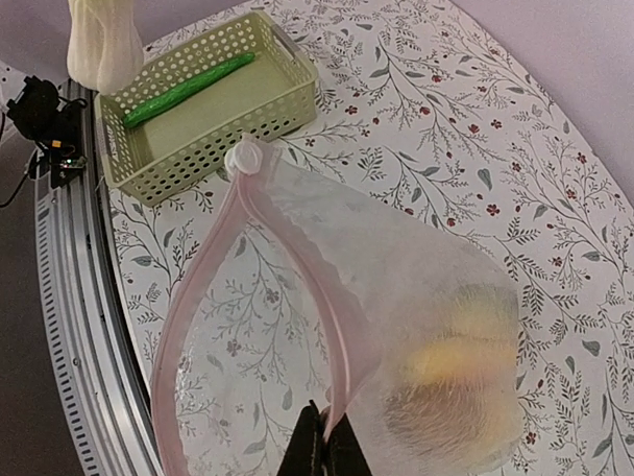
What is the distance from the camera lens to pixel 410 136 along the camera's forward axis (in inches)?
17.83

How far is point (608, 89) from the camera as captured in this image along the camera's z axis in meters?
0.357

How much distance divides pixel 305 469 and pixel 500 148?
0.481 meters

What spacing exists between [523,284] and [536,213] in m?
0.098

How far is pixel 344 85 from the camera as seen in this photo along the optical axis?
49.7cm

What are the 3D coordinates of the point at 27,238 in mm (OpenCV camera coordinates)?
(-488, 1, 462)

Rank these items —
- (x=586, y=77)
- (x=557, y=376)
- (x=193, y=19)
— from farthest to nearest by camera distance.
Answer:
(x=193, y=19) > (x=586, y=77) > (x=557, y=376)

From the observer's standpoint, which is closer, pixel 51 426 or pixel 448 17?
pixel 51 426

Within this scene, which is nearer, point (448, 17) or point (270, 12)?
point (448, 17)

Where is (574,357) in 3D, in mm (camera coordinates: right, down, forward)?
(303, 141, 327)

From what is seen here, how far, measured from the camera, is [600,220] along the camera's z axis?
38.1cm

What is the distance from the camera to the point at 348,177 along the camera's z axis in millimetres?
438

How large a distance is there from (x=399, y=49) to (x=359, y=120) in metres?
0.175

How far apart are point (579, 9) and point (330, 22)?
0.420 m

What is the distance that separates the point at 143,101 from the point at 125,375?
0.414 m

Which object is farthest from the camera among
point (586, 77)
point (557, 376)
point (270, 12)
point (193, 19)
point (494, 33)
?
point (193, 19)

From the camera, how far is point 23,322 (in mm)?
409

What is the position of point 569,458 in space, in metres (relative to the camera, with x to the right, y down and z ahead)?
(0.293, 0.256, 0.284)

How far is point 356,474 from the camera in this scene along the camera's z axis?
0.199 ft

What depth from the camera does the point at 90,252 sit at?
439mm

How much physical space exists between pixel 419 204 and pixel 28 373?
0.602m

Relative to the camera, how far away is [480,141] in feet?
1.447
